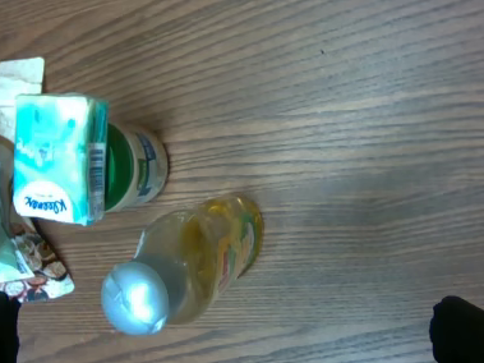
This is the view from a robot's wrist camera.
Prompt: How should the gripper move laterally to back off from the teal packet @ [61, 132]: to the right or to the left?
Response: Right

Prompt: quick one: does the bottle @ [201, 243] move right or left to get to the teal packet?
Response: Left

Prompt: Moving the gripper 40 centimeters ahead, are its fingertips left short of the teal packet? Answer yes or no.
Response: No

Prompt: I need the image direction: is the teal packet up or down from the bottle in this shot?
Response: Up

